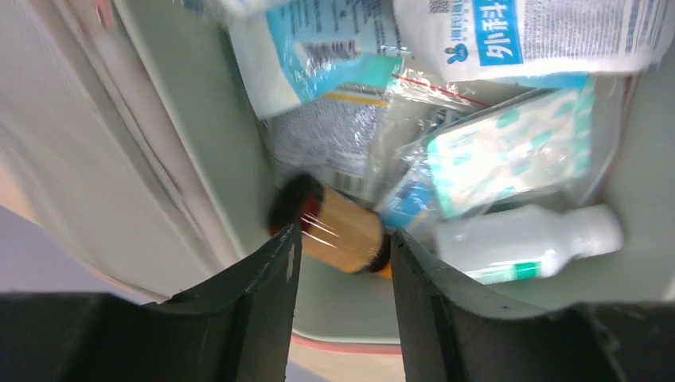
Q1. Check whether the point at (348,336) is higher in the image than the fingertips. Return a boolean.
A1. false

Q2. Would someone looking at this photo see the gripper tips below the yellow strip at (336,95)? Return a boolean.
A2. true

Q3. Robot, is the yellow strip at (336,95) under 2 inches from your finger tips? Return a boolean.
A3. false

